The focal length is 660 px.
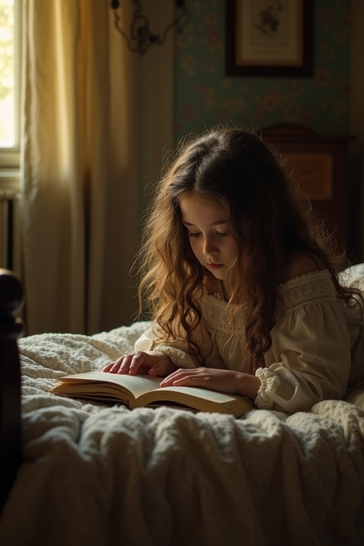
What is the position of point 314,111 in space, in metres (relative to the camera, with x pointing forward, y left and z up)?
(3.28, -0.66, 0.80)

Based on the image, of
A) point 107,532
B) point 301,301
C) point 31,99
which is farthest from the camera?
point 31,99

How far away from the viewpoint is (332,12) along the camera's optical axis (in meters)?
3.25

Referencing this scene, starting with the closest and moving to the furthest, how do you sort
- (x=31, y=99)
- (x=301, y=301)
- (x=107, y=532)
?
(x=107, y=532) → (x=301, y=301) → (x=31, y=99)

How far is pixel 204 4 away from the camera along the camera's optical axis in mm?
3178

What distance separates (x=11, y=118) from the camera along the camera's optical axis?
3.19 metres

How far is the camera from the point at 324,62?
327 centimetres

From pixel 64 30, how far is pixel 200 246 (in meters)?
1.75

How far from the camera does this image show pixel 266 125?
3.25 m

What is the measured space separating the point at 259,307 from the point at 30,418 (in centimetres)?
60

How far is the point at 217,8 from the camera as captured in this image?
125 inches

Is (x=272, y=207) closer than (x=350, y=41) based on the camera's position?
Yes

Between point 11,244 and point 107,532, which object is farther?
point 11,244

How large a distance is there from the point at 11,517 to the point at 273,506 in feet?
1.27

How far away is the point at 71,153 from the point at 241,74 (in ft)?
3.09

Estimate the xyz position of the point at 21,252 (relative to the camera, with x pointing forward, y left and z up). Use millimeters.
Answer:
(3025, 732, 92)

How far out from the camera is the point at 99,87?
2.92 m

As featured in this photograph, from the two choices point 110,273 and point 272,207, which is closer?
point 272,207

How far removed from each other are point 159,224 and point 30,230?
1.40 meters

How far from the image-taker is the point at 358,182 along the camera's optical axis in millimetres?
3184

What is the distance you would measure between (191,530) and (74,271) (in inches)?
81.4

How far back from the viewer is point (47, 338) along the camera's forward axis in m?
1.69

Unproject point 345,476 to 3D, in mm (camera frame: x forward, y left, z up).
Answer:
(1022, -253, -314)
